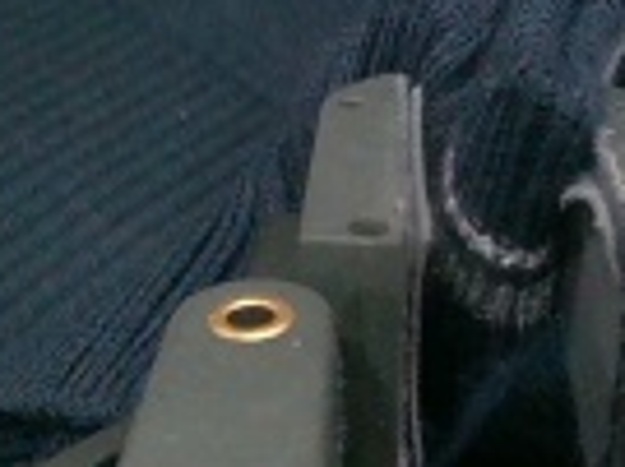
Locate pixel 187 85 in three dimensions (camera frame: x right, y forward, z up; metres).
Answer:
(-0.021, 0.173, 0.025)

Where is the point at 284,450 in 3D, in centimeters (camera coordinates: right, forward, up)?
(-0.1, 6.1, -1.3)

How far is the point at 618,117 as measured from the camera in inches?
3.96

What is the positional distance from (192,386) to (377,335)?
0.063 feet

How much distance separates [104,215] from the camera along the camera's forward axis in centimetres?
15.4

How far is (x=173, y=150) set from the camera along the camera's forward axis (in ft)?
0.54

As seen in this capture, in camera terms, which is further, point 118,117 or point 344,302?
point 118,117

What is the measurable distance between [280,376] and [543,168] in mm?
43

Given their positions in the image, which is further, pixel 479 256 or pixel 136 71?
pixel 136 71

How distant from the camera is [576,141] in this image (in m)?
0.10

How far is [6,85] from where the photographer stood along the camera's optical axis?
0.17 m

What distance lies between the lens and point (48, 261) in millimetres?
145

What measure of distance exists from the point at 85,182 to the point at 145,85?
0.02 meters

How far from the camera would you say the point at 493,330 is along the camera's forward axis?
0.331ft

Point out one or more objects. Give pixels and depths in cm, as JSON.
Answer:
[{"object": "garment", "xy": [502, 191], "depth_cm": 10.1}]

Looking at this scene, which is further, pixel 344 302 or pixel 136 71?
pixel 136 71

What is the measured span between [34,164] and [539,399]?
0.09m

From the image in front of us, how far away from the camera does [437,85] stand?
11.4cm
